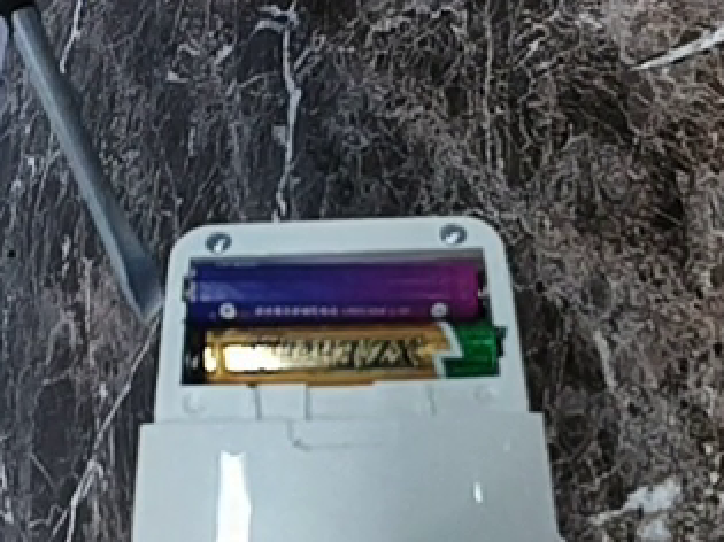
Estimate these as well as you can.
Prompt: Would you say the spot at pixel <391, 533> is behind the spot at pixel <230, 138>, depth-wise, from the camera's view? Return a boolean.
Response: false

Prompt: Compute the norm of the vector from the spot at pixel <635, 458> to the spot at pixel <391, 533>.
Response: about 13.0 cm

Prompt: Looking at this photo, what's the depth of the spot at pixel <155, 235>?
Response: about 38.6 cm

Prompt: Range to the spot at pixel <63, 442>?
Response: about 41.7 cm

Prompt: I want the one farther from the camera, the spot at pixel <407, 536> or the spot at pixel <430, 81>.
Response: the spot at pixel <430, 81>

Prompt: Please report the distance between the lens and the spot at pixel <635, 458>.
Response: about 20.1 cm

